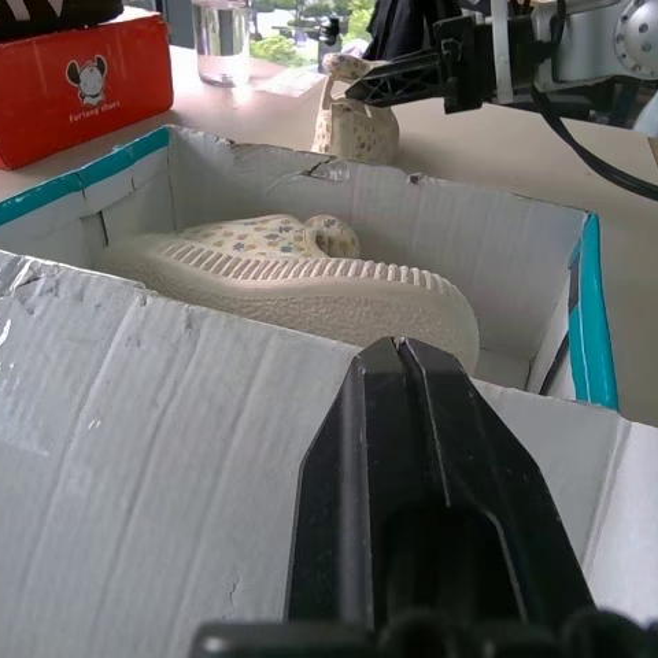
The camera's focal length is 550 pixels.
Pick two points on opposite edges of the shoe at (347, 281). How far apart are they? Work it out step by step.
True size ~ 13.9 cm
Edge pixels: (156, 234), (472, 312)
Size in the image = sqrt((472 - 156)**2 + (312 - 234)**2) = 325 px
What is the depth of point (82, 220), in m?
0.229
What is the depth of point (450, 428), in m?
0.066
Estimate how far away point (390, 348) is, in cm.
9.2
